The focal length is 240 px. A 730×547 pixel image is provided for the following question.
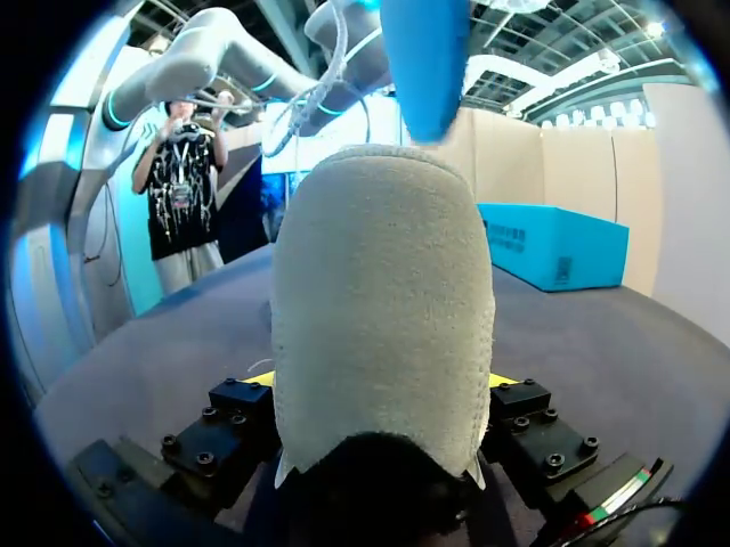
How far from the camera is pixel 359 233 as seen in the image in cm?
6.1

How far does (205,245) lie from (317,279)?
125.6 centimetres

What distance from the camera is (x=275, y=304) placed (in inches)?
2.71

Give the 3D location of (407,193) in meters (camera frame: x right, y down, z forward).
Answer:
(0.007, -0.024, 0.063)

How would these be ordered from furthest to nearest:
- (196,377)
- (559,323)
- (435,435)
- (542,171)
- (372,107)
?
(542,171) → (372,107) → (559,323) → (196,377) → (435,435)

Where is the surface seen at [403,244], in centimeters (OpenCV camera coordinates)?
(0.6, -0.9, 6.1)

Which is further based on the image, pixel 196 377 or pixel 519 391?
pixel 196 377

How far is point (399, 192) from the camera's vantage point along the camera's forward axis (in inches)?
2.46

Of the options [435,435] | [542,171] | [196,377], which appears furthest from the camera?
[542,171]

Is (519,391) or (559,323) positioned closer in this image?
(519,391)

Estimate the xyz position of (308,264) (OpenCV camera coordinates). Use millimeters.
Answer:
(-20, -4, 63)

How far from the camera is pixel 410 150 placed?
0.226 ft

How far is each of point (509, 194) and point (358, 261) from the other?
2.273 metres

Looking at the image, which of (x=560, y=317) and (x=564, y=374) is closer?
(x=564, y=374)

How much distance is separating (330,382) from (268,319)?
0.746 feet

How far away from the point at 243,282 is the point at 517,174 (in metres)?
2.279

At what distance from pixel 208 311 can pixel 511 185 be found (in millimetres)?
2296

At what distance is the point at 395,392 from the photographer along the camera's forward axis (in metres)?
0.054

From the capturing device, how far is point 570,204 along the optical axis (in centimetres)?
159.5

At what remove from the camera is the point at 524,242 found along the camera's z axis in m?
0.388

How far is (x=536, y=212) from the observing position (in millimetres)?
343

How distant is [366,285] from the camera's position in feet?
0.195

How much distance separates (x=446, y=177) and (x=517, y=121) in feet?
8.193
